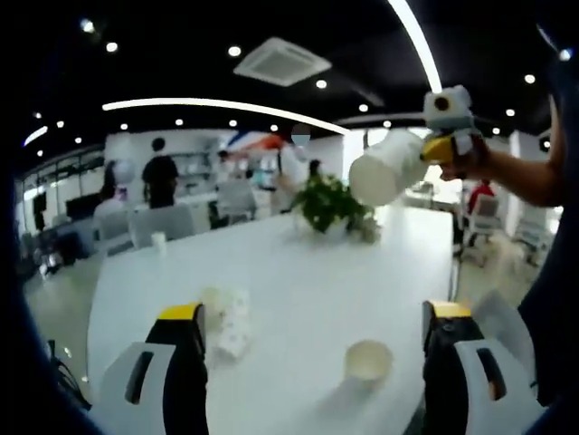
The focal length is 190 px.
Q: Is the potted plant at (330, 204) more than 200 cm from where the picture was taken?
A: No.
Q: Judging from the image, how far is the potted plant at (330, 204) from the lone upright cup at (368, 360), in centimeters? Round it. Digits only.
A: 65
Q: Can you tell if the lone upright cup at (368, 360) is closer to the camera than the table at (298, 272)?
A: Yes.
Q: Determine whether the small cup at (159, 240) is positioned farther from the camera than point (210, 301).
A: Yes.
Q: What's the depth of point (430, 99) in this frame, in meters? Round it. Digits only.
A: 0.21
